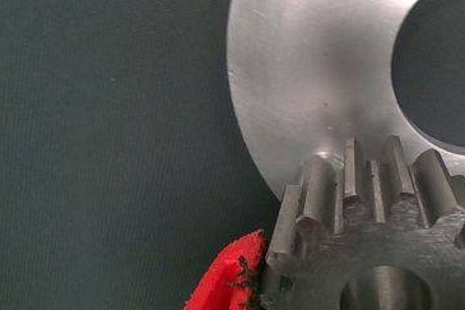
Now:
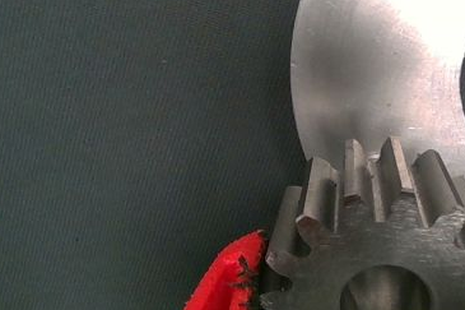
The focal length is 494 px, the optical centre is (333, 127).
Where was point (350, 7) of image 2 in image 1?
[278, 13]
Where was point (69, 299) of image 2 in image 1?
[52, 309]
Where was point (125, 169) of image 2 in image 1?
[89, 183]
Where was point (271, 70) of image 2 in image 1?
[214, 80]
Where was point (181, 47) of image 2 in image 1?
[127, 65]
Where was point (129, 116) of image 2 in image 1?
[86, 134]
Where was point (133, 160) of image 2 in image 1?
[95, 174]
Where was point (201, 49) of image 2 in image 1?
[146, 65]
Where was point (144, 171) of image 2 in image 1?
[107, 184]
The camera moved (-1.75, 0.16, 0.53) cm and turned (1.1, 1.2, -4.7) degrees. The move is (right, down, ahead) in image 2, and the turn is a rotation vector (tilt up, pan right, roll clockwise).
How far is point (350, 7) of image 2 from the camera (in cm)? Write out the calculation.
Same point in image 1: (278, 13)
Lens distortion: small
Corrected for the turn = (278, 13) rotated by (-1.1, -1.2, 4.7) degrees = (277, 18)
Disparity in x = 277 − 350 = -73 px
Pixels from centre = 277 − 333 = -56 px
Depth = (focal length × move right − pixels from centre × move ahead) ÷ disparity = (494 × (-1.75) − (-56) × 0.53) ÷ (-73) = (-864.5 − (-29.68)) ÷ (-73) = -834.82 ÷ (-73) = 11.4 cm
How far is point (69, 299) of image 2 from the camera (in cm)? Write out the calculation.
Same point in image 1: (52, 309)
Lens distortion: small
Corrected for the turn = (52, 309) rotated by (-1.1, -1.2, 4.7) degrees = (21, 298)
Disparity in x = 21 − 69 = -48 px
Pixels from centre = 21 − 333 = -312 px
Depth = (focal length × move right − pixels from centre × move ahead) ÷ disparity = (494 × (-1.75) − (-312) × 0.53) ÷ (-48) = (-864.5 − (-165.36)) ÷ (-48) = -699.14 ÷ (-48) = 14.6 cm
